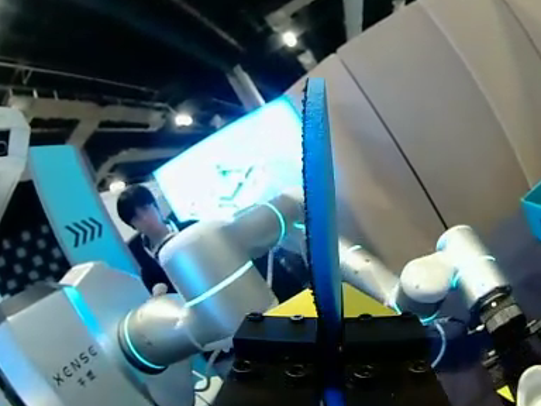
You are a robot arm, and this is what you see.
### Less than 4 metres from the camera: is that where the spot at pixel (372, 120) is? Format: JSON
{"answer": true}

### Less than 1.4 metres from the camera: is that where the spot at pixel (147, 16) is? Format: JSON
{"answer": false}

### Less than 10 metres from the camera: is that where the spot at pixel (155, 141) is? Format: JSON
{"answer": true}

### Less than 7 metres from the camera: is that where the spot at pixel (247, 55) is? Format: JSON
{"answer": true}

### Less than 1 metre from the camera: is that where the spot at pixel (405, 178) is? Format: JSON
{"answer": false}

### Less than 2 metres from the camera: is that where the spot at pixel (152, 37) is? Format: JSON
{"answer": false}

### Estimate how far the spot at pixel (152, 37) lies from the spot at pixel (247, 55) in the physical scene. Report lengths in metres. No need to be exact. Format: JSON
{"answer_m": 2.0}

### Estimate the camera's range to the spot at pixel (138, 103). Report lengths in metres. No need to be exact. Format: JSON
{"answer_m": 5.2}

